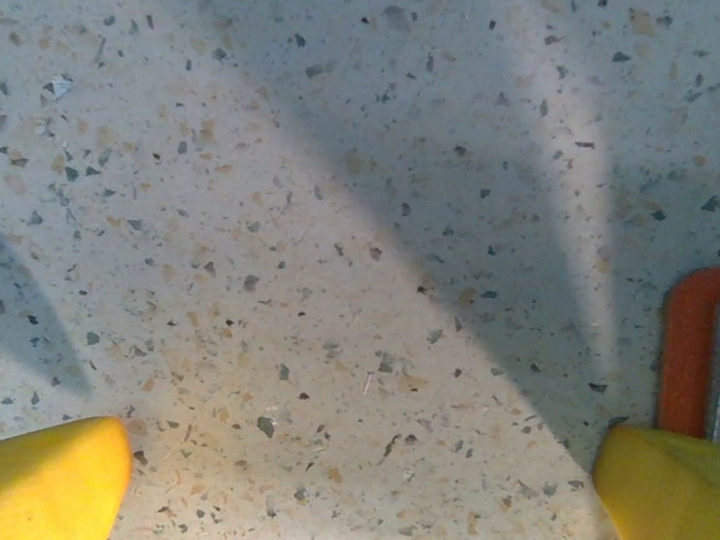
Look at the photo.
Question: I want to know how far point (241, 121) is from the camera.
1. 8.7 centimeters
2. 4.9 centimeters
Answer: 1. 8.7 centimeters

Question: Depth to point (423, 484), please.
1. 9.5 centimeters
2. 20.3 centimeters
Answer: 1. 9.5 centimeters

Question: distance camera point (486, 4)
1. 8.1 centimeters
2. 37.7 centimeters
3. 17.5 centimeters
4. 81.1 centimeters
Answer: 1. 8.1 centimeters

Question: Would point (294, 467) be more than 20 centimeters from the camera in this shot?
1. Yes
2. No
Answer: 2. No

